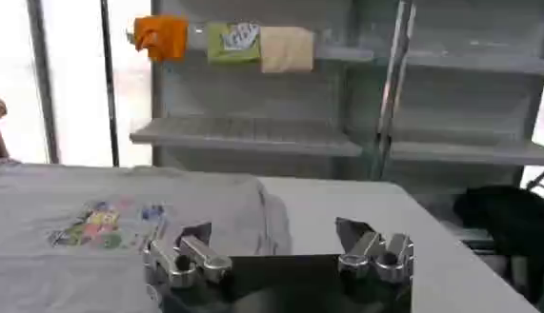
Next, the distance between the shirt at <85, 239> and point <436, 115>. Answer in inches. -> Just about 64.9 inches.
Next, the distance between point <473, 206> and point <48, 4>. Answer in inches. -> Just about 91.8 inches.
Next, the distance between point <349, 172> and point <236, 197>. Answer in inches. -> Just about 37.1 inches.
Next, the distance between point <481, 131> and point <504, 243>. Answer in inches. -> Just about 26.0 inches.
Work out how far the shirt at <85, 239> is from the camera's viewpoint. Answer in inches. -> Its depth is about 16.8 inches.
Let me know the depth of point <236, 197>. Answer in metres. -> 0.596 metres from the camera.
